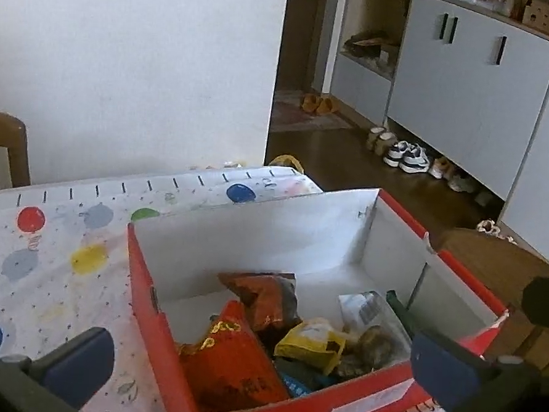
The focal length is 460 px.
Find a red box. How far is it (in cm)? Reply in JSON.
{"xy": [341, 243], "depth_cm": 51.5}
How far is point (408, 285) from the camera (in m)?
0.463
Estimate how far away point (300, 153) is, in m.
2.463
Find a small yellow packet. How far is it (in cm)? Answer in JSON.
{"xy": [313, 343], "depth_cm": 35.9}
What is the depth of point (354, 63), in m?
2.790
